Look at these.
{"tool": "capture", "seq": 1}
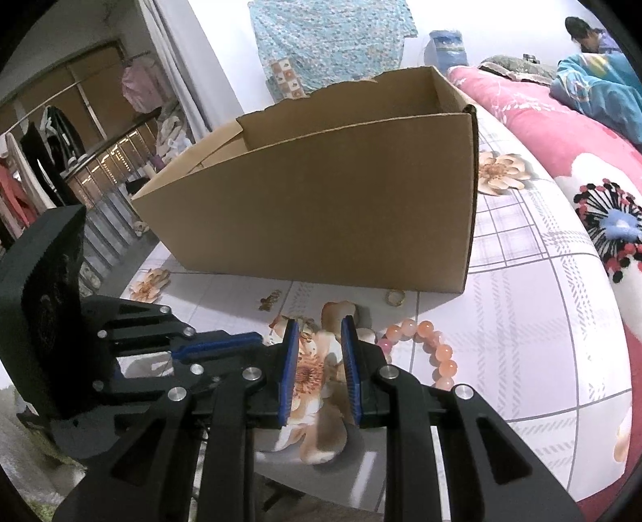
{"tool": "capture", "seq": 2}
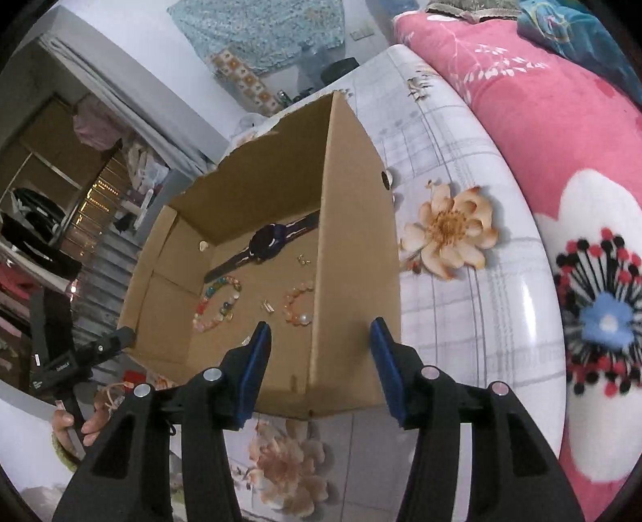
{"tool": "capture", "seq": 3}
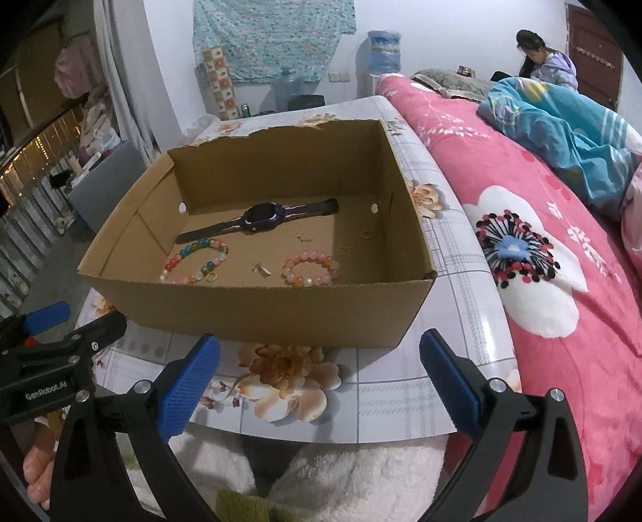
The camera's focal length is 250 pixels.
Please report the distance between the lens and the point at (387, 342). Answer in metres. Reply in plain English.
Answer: The z-distance from the camera to the point at (387, 342) is 0.193 metres.
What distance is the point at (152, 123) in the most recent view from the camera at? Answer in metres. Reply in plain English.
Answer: Relative to the camera, the point at (152, 123) in the most recent view sits at a depth of 1.382 metres.
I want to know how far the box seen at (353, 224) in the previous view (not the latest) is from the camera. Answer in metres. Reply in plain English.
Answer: The distance from the camera to the box seen at (353, 224) in the previous view (not the latest) comes out to 0.136 metres.
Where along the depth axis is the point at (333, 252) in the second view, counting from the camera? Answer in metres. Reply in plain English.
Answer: From the lens, the point at (333, 252) in the second view is about 0.111 metres away.
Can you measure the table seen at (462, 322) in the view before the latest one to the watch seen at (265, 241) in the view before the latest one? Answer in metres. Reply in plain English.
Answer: A straight line from the table seen at (462, 322) in the view before the latest one to the watch seen at (265, 241) in the view before the latest one would be 0.226 metres long.
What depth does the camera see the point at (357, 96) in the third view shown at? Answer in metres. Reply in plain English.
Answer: Seen from the camera, the point at (357, 96) in the third view shown lies at a depth of 1.822 metres.
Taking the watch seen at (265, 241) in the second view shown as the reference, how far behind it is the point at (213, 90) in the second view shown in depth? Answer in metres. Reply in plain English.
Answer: The depth offset of the point at (213, 90) in the second view shown relative to the watch seen at (265, 241) in the second view shown is 1.238 metres.
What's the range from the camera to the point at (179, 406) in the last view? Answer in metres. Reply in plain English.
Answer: Looking through the camera, the point at (179, 406) in the last view is about 0.064 metres away.
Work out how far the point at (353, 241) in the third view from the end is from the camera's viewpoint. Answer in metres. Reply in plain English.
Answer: The distance between the lens and the point at (353, 241) in the third view from the end is 0.138 metres.
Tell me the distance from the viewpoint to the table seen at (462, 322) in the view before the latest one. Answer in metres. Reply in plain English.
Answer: In camera coordinates, the table seen at (462, 322) in the view before the latest one has a depth of 0.144 metres.
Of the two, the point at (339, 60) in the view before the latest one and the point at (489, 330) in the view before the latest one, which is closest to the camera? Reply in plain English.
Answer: Depth-wise, of the point at (339, 60) in the view before the latest one and the point at (489, 330) in the view before the latest one, the nearer is the point at (489, 330) in the view before the latest one.
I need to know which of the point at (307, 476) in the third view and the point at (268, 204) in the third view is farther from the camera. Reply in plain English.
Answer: Between the point at (307, 476) in the third view and the point at (268, 204) in the third view, the greater distance from the camera belongs to the point at (268, 204) in the third view.
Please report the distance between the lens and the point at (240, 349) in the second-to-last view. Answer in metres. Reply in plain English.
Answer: The camera is separated from the point at (240, 349) in the second-to-last view by 0.091 metres.
